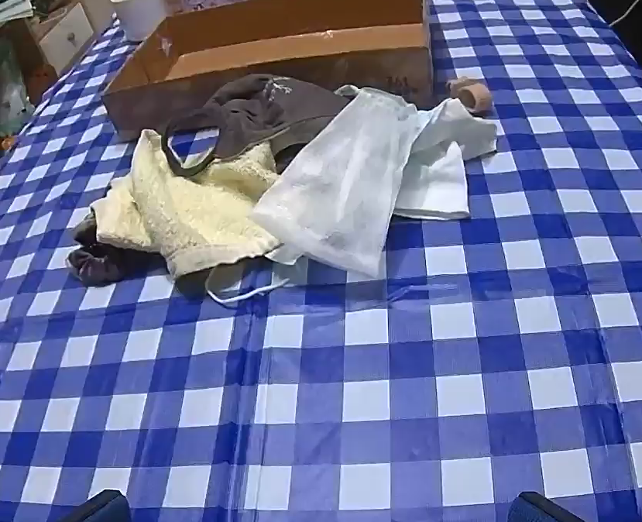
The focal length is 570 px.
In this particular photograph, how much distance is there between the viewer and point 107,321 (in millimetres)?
422

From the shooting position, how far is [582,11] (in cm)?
67.6

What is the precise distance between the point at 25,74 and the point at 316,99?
1.24m

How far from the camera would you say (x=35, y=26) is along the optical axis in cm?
134.1

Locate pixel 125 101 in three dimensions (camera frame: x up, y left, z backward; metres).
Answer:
(0.173, 0.203, -0.572)

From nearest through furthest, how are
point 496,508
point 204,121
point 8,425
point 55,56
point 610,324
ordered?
point 496,508, point 610,324, point 8,425, point 204,121, point 55,56

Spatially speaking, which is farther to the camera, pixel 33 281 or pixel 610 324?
pixel 33 281

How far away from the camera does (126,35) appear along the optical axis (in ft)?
2.78

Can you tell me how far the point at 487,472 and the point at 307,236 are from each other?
19.0 centimetres

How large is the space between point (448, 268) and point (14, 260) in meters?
0.40

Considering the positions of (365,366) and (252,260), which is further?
(252,260)

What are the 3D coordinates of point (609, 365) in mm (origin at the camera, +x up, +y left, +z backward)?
(-58, -177, -318)

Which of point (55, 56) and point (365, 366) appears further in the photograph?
point (55, 56)

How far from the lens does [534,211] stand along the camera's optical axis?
0.42 m

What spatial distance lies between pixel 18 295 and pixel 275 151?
0.857ft

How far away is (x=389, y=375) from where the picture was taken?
0.34 metres

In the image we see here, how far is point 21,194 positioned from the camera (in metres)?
0.60

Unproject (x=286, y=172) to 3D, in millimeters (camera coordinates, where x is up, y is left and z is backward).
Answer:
(63, 24, -406)

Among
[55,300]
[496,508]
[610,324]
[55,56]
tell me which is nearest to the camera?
[496,508]

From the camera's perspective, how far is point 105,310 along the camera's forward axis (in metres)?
0.43

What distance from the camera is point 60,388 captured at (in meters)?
0.39

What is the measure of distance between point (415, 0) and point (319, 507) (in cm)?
60.0

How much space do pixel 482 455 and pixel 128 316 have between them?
0.27 meters
